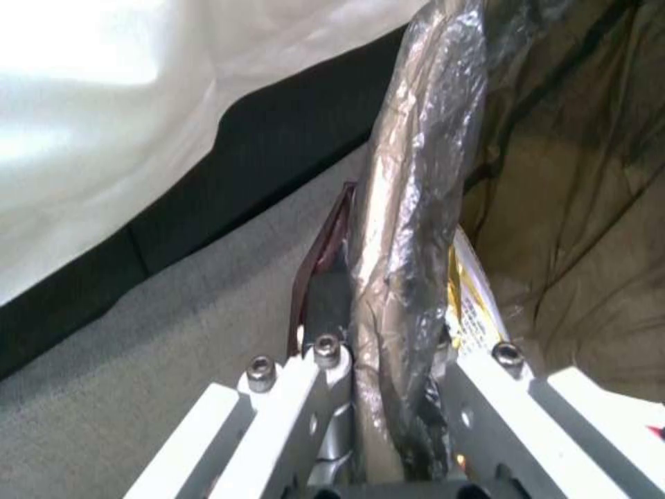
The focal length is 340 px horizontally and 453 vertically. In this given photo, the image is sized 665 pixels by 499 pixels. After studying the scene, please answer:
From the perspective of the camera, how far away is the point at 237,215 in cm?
30.5

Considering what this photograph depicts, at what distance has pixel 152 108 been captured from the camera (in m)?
0.140

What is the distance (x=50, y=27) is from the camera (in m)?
0.105

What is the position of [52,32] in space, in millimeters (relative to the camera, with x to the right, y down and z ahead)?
(-88, -52, 105)

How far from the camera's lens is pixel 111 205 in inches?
6.36

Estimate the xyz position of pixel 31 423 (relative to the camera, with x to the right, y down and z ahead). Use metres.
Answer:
(-0.210, 0.090, 0.234)

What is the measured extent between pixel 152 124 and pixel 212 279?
0.159m

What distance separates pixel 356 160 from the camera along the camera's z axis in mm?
381

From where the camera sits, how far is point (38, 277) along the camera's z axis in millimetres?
164

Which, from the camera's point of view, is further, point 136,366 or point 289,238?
point 289,238

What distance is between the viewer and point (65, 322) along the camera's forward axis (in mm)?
235

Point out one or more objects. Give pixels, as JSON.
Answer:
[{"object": "dark bag liner", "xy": [409, 208]}]

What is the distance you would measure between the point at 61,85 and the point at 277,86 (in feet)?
0.513

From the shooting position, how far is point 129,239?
240mm

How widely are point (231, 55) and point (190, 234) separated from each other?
5.49 inches

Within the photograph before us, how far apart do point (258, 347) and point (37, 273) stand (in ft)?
0.708

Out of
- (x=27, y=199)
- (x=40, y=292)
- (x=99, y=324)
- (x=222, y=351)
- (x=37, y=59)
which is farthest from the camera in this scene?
(x=222, y=351)

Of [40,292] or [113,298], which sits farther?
[113,298]
